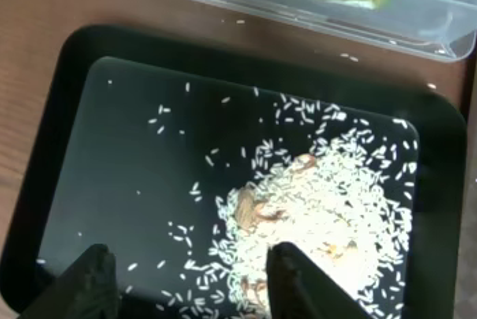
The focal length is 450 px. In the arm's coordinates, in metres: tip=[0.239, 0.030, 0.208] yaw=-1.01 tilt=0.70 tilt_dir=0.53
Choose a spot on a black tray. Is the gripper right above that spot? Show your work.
Black tray: at (120, 65)
Where the gripper would land: (173, 234)
Gap right in the picture ≈ -0.042 m
Gap up in the picture ≈ 0.122 m
Picture right, in the arm's axes = (cos(yaw), sin(yaw)) = (cos(-1.01), sin(-1.01)) = (0.532, -0.847)
Picture up, in the arm's axes = (-sin(yaw), cos(yaw)) = (0.847, 0.532)
Move = gap right × picture right + gap up × picture up = -0.042 × (0.532, -0.847) + 0.122 × (0.847, 0.532) = (0.081, 0.100) m
Goal = tip + move = (0.239, 0.030) + (0.081, 0.100) = (0.320, 0.130) m
Length of the move = √(0.081² + 0.100²) = 0.129 m
Lined up (within 0.02 m)? 0.129 ≥ 0.02, so no
